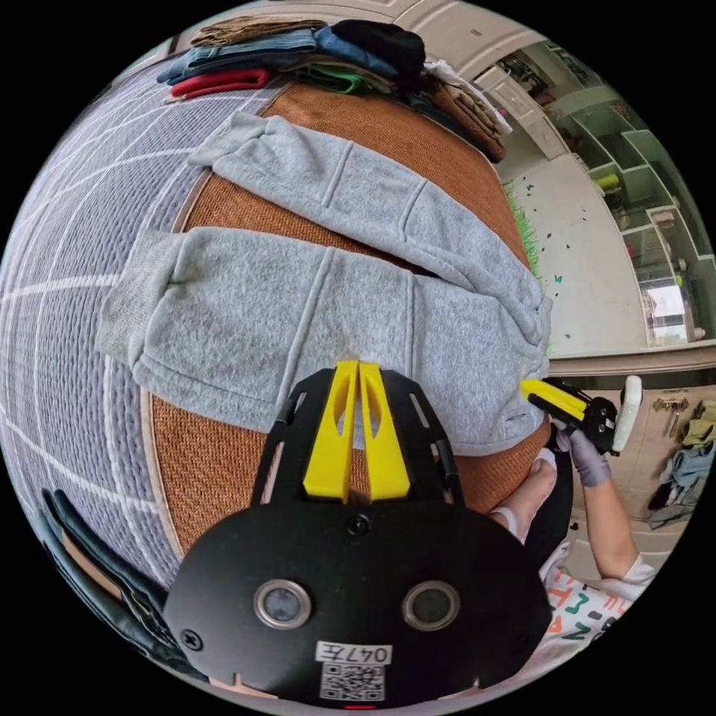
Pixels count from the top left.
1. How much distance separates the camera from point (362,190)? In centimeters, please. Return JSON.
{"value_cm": 30.5}
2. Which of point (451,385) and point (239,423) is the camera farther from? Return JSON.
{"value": "point (451,385)"}
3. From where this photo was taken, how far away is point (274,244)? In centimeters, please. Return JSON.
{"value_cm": 23.5}
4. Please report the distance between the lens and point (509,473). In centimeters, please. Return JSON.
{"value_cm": 43.7}
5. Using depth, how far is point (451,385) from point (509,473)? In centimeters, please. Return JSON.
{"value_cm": 37.8}
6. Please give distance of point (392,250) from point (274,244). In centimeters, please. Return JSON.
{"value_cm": 17.7}
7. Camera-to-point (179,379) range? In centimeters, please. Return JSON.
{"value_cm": 17.8}
